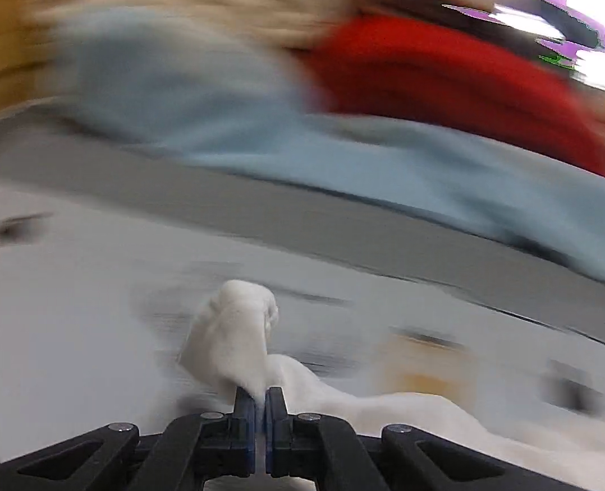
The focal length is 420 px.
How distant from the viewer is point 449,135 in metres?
0.57

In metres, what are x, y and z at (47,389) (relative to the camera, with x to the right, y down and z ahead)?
(-0.166, 0.091, 0.224)

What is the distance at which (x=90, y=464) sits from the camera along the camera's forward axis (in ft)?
0.22

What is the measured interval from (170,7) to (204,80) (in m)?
0.14

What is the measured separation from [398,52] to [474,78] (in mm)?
116

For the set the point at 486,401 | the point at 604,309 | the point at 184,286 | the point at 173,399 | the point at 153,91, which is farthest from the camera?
the point at 153,91

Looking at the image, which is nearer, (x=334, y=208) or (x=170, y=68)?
(x=334, y=208)

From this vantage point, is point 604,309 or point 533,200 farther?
point 533,200

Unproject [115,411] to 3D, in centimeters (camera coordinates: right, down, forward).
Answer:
(-11.5, 10.1, 22.4)

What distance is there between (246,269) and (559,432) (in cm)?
30.5

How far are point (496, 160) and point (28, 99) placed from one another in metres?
0.93

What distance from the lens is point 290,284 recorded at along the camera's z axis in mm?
360

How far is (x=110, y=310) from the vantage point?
29.5 cm

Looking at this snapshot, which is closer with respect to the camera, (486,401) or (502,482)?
(502,482)

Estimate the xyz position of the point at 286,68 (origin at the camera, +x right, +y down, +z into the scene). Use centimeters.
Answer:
(-2.0, -27.7, 60.9)

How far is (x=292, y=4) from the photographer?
0.61 m

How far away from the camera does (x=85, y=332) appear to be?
0.27 meters

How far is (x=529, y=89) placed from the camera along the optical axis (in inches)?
20.66

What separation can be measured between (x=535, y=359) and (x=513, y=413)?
0.08 m

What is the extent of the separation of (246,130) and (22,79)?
572mm

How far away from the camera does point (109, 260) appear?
347 millimetres

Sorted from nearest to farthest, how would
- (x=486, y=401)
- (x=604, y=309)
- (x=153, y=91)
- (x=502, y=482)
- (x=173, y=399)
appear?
(x=502, y=482), (x=173, y=399), (x=486, y=401), (x=604, y=309), (x=153, y=91)

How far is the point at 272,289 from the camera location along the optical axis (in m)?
0.35
